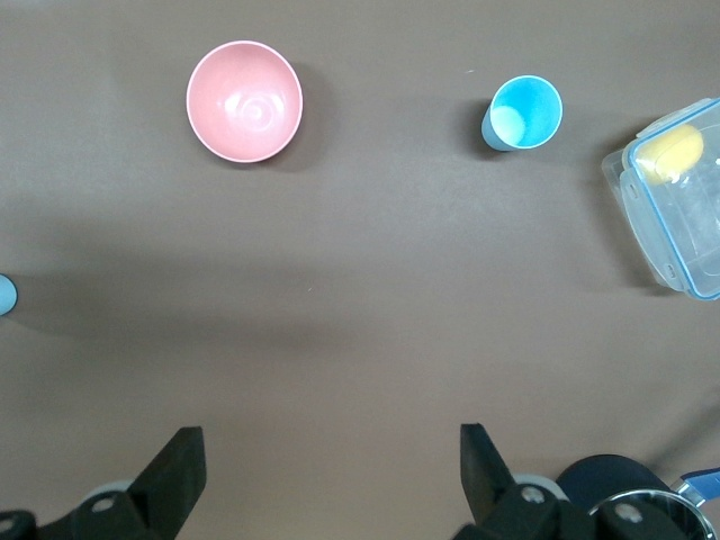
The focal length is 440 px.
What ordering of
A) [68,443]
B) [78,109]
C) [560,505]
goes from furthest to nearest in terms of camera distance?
[68,443] → [78,109] → [560,505]

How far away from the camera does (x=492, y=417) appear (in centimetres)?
58.0

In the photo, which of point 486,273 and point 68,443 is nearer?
point 486,273

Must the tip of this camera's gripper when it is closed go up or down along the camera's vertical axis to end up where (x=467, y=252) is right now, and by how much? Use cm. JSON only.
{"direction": "up", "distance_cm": 8.4}

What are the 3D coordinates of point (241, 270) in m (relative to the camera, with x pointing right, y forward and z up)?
(-0.158, 0.565, 0.002)

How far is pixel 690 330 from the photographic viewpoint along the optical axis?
557mm

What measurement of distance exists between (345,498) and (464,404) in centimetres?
21.1

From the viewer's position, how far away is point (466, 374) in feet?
1.88

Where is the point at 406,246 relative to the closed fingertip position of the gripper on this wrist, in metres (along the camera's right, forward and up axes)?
(0.067, 0.391, 0.091)

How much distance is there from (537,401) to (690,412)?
0.20m

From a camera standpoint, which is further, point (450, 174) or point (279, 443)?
point (279, 443)

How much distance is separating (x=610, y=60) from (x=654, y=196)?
0.18 m

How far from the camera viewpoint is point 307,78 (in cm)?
53.3

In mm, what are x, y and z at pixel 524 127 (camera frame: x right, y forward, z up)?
(197, 527, 175)

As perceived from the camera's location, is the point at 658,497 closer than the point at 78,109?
Yes

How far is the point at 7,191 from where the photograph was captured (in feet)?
1.84

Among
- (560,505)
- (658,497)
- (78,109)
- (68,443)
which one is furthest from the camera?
(68,443)

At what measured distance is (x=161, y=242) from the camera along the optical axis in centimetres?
56.4

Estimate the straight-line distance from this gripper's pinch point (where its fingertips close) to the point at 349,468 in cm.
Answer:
48.0

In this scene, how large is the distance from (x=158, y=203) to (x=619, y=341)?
2.045ft

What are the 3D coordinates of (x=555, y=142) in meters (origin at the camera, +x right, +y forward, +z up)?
(0.237, 0.534, 0.160)

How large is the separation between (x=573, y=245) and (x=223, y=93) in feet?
1.54

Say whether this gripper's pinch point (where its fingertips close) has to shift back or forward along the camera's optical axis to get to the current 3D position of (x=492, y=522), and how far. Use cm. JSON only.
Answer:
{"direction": "back", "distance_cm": 7.3}

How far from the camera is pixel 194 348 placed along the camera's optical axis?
22.84 inches

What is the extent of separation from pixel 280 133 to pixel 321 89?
0.246 ft

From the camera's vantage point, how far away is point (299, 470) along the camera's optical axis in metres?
0.60

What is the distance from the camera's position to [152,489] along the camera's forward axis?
0.11 meters
